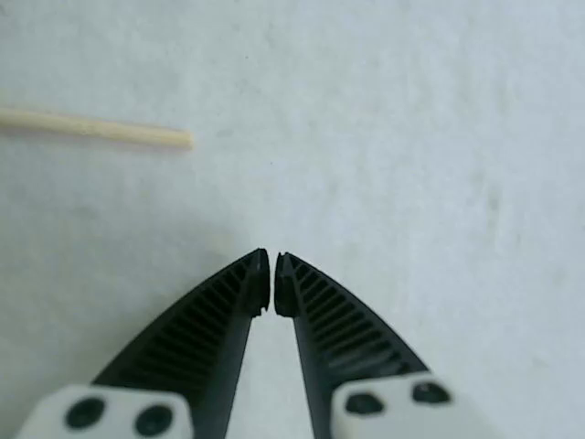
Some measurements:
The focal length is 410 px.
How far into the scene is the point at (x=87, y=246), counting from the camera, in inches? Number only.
5.9
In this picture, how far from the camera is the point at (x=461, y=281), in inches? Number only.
8.2
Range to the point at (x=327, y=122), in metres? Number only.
0.178
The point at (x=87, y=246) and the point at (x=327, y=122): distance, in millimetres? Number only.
107
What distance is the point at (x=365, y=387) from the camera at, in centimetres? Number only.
7.8
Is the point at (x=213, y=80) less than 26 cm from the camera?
yes
